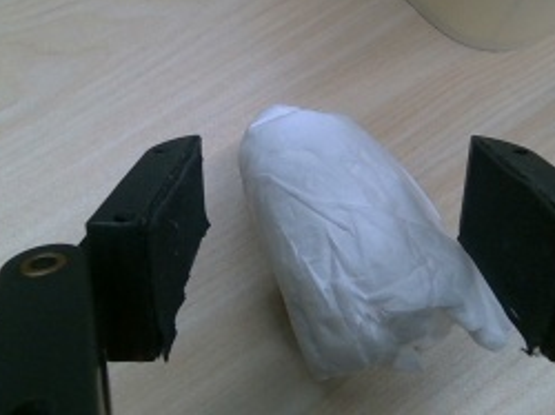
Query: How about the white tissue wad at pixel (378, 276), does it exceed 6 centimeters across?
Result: no
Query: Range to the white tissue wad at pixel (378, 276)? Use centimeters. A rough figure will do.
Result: 9 centimeters
